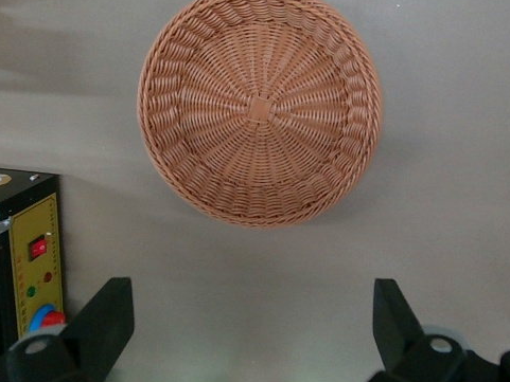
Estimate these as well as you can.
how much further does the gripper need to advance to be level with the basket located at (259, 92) 379 millimeters.
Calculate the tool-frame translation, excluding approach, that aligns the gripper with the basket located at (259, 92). Left 21 millimeters, up 69 millimeters.
